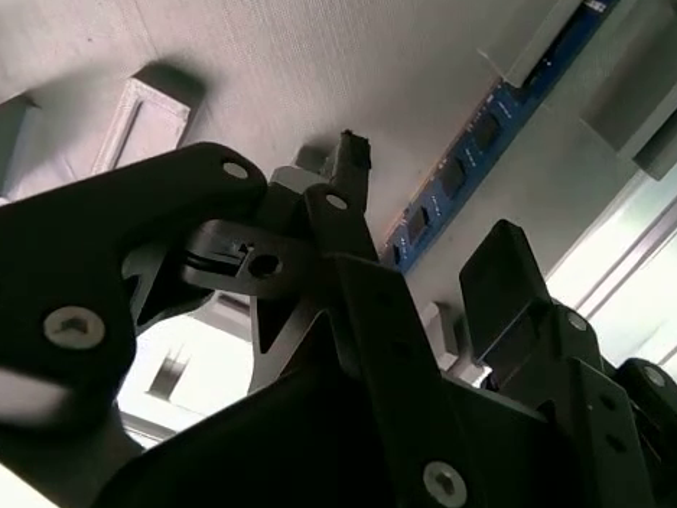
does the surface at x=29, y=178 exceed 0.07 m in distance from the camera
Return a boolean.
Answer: true
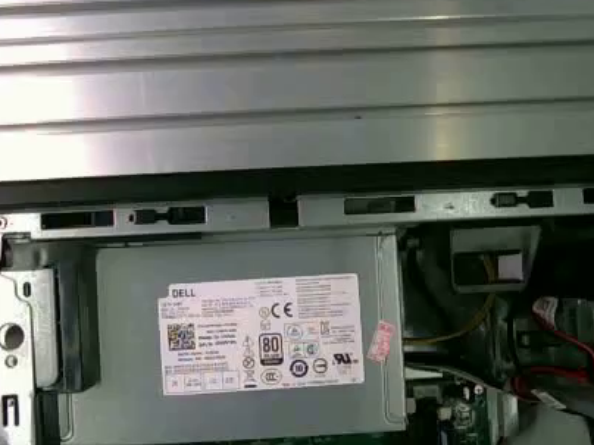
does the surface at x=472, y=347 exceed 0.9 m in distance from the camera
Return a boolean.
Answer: false
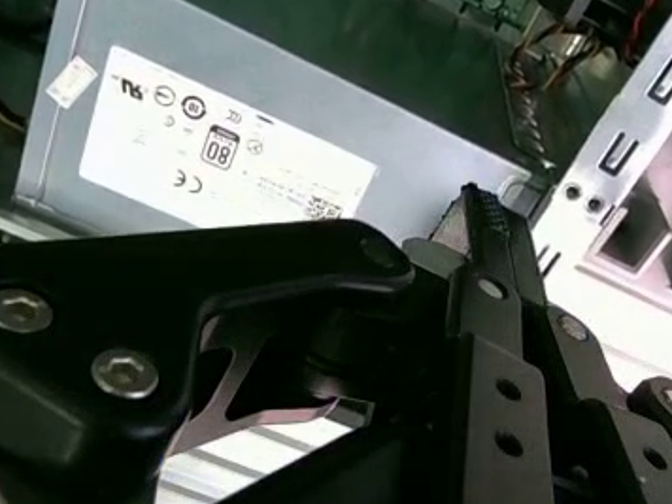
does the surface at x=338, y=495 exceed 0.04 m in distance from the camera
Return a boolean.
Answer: true
